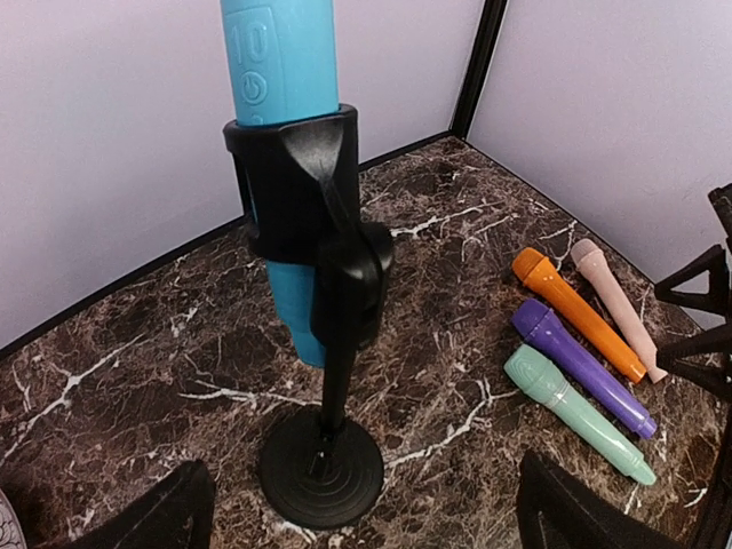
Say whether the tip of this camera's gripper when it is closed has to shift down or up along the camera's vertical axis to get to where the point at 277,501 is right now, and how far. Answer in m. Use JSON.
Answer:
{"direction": "down", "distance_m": 0.137}

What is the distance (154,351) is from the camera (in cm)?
38.0

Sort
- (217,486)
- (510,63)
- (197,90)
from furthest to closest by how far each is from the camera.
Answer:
(510,63) > (197,90) > (217,486)

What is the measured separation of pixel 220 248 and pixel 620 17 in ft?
2.317

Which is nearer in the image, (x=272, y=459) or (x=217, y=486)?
(x=217, y=486)

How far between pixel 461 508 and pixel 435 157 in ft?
1.845

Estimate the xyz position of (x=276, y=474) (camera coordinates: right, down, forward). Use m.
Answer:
(-0.070, 0.172, 0.306)

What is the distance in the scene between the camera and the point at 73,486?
0.272 meters

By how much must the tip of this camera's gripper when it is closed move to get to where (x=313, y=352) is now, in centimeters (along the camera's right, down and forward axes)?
(-2.1, -2.1, 7.2)

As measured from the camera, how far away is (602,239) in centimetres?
65.2

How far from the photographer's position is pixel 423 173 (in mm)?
635

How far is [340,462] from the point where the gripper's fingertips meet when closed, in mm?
252

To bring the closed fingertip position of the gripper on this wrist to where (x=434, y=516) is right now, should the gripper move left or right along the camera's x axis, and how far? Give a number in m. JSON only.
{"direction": "right", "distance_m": 0.068}

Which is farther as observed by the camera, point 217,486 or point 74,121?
point 74,121

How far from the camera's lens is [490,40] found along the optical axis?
620mm

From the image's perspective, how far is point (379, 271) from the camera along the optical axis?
108 millimetres

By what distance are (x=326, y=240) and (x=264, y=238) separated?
0.023 m

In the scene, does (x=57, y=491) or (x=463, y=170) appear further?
(x=463, y=170)

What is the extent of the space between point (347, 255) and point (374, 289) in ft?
0.041

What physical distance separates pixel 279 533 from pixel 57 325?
350 millimetres

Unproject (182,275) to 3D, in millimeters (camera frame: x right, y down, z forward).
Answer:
(-213, -1, 449)

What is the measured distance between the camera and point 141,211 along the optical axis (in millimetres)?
418

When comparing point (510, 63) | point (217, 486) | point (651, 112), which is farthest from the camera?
point (510, 63)

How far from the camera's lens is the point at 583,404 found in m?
0.352

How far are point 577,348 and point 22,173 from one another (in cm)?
62.2

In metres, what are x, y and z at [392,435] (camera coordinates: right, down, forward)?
(0.035, 0.153, 0.356)

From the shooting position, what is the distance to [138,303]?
0.415 metres
